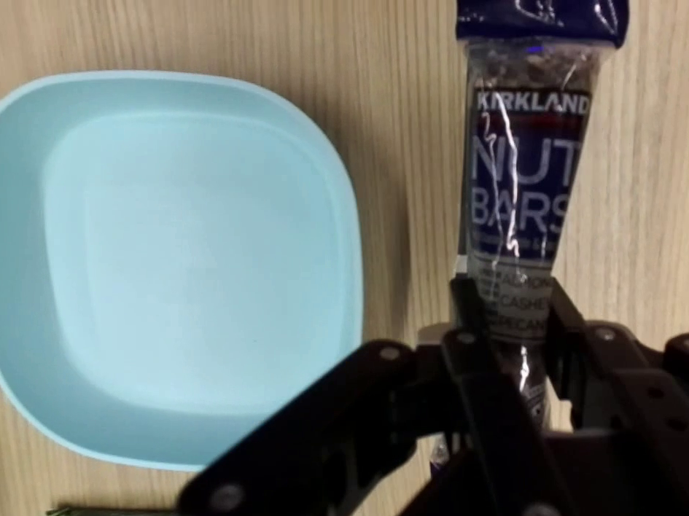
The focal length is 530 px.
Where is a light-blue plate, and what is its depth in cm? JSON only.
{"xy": [192, 255], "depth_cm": 27.1}
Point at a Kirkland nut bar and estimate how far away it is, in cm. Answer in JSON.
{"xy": [527, 165], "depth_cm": 13.5}
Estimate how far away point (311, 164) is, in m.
0.254
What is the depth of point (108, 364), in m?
0.286
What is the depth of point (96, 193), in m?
0.268
